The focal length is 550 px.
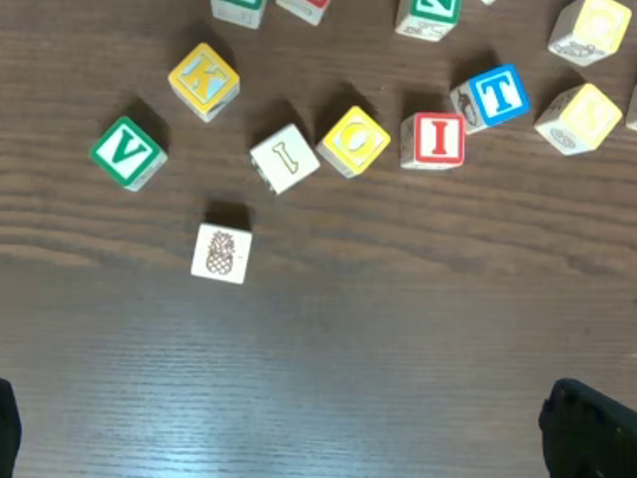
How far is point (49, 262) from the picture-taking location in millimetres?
321

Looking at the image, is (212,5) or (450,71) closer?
(212,5)

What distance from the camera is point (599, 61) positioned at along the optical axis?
1.211 feet

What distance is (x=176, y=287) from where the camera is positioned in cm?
33.3

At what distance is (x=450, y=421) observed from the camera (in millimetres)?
361

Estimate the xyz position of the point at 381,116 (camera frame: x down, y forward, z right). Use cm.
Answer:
(-7.8, 34.9, 3.9)

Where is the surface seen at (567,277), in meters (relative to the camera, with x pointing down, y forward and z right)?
(0.025, 0.370, 0.162)

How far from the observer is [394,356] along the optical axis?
354 millimetres

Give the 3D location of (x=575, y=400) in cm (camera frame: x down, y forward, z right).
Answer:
(2.5, 8.9, 4.0)

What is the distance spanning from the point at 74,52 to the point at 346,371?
261 mm

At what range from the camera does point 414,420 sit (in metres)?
0.357

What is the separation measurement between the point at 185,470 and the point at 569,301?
0.269 m

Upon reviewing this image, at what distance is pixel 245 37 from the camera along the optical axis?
0.335 metres

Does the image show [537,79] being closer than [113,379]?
No

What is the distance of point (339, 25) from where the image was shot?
0.343 metres

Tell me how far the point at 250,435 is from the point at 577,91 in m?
0.290

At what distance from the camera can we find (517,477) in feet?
1.209

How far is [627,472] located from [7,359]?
1.108 feet

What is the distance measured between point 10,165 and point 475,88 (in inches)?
11.16

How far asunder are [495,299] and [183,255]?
20.1 centimetres
